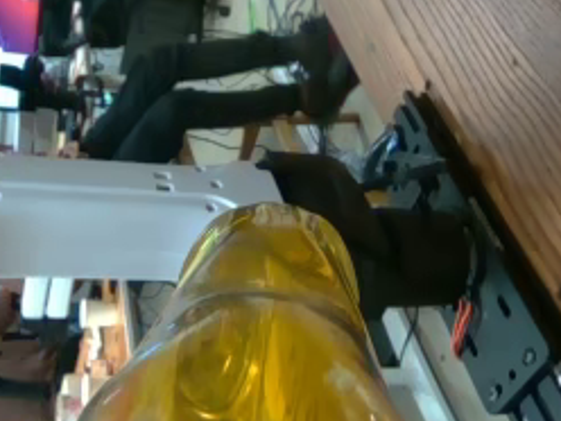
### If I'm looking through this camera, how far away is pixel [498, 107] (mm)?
Roughly 519 millimeters.

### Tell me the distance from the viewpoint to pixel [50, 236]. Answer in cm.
It's roughly 37.0 centimeters from the lens.

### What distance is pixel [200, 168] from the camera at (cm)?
Around 41.7 centimeters.

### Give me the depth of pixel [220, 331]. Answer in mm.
Around 87 millimeters.

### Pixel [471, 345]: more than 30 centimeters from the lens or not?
yes

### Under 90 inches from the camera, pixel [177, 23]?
no

